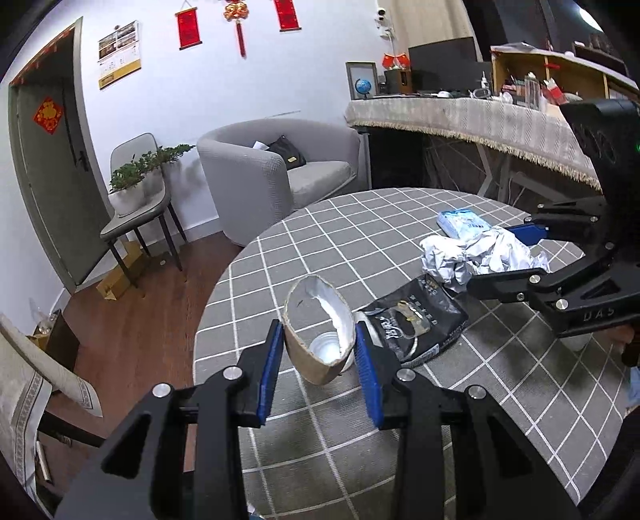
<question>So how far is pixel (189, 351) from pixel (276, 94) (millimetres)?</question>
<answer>1489 mm.</answer>
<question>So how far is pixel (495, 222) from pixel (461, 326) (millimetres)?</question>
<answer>221 mm.</answer>
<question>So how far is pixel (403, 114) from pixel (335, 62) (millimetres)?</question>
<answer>707 mm.</answer>
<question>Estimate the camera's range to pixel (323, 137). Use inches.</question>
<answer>47.5 in.</answer>
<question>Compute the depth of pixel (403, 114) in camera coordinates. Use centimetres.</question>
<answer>103.7 cm.</answer>
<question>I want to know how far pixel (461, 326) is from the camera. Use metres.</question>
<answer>0.152 m.</answer>
